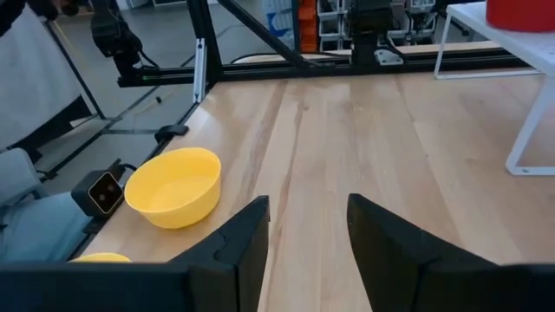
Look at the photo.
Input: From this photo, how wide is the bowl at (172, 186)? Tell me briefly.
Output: I'd put it at 11.5 cm.
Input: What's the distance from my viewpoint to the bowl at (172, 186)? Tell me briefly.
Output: Estimated at 39.4 cm.
